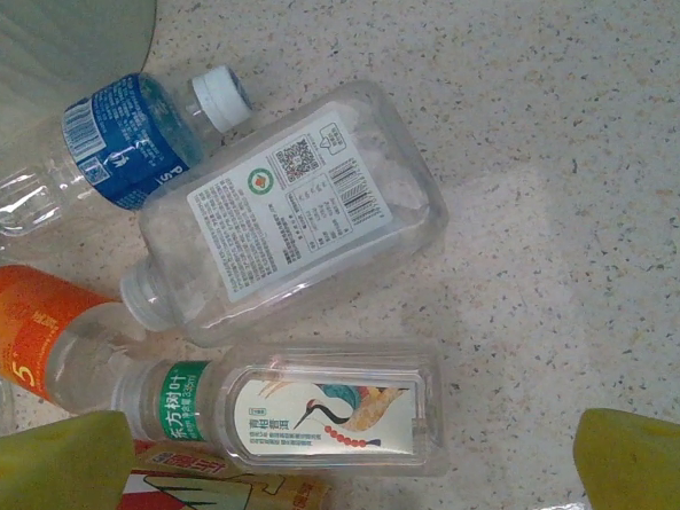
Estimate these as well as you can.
**Question:** What's the range from the camera to the blue-label bottle @ (114, 141) (inches)? Answer in JSON.
**Answer:** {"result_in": 8.7}

**Question:** Estimate the true distance between the blue-label bottle @ (114, 141) and the flat bottle @ (286, 216). Use inches. Answer in JSON.
**Answer:** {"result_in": 3.7}

**Question:** Depth check: which is nearer the camera, the orange-label bottle @ (16, 330) or the crane-label bottle @ (326, 420)? Answer in JSON.
**Answer:** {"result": "crane-label bottle"}

**Question:** Please determine how far apart point (59, 350) and the orange-label bottle @ (16, 330) are. Use inches. Answer in JSON.
**Answer:** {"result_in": 1.1}

**Question:** Checking: how far is the crane-label bottle @ (326, 420) from point (135, 467) (inches)? Answer in JSON.
**Answer:** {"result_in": 4.0}

